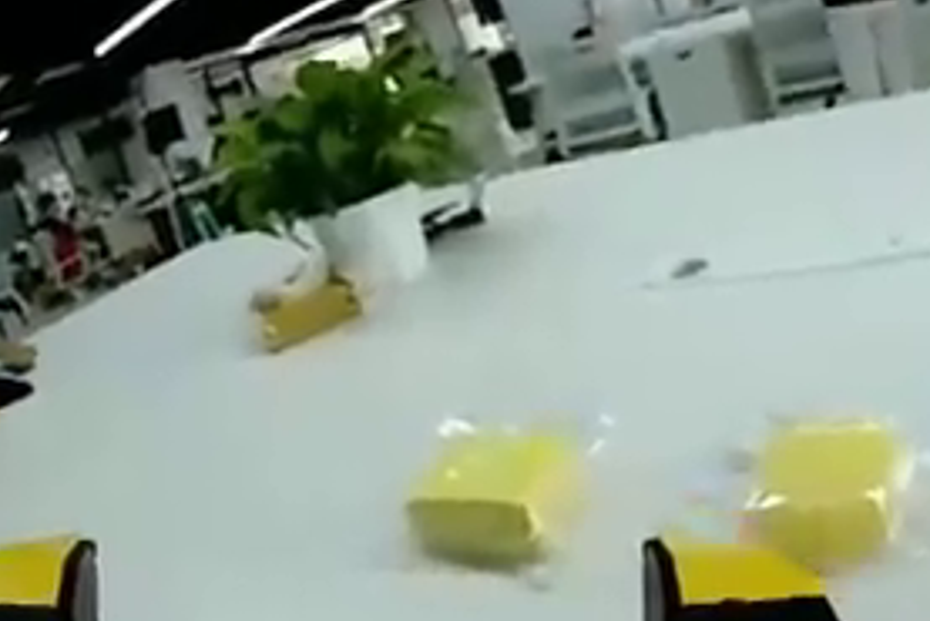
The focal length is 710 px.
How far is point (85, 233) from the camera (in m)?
5.915
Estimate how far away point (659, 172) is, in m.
1.028
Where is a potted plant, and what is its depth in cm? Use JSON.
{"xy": [337, 156], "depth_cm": 85.6}
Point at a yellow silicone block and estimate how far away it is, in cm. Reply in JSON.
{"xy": [501, 498], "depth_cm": 36.9}
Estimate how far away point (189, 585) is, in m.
0.448
